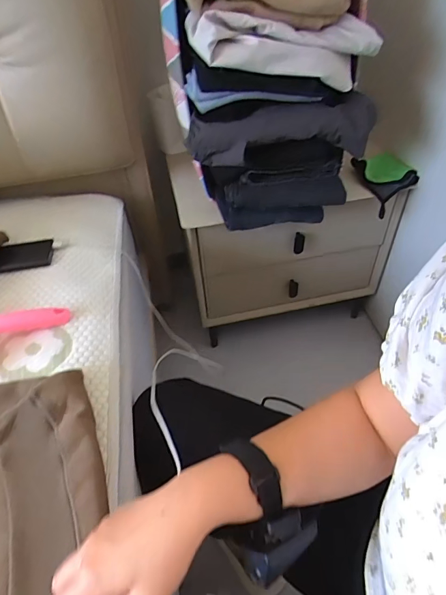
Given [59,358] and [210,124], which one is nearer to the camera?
[59,358]

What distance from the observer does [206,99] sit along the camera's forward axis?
0.62 meters

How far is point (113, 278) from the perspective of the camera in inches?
26.37

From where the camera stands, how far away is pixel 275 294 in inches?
40.12

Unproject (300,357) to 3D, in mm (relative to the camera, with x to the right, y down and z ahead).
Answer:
(234, 183, 1212)

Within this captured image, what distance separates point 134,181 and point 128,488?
64.1cm

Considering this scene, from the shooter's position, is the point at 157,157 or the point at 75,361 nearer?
the point at 75,361

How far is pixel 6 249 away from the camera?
70.2 centimetres

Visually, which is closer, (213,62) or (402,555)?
(402,555)

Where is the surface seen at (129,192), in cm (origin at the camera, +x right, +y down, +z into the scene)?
(-21.3, -23.9, 90.9)

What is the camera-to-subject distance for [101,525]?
0.32 meters

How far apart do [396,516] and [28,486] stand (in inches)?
14.13

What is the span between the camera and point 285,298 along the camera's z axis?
103.2 centimetres

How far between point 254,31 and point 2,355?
56.6 centimetres

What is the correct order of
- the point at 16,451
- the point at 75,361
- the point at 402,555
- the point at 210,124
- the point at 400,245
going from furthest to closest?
the point at 400,245 → the point at 210,124 → the point at 75,361 → the point at 16,451 → the point at 402,555

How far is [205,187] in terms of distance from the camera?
2.579 ft

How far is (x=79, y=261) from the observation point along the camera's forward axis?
2.263 feet

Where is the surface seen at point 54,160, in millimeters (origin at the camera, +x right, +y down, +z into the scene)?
(-327, -266, 778)

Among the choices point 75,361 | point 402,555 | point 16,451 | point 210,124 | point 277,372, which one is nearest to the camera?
point 402,555

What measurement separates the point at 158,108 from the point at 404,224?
625mm

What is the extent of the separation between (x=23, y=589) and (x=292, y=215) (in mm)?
649

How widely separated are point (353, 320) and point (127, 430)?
2.824 feet

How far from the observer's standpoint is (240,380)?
1182 millimetres
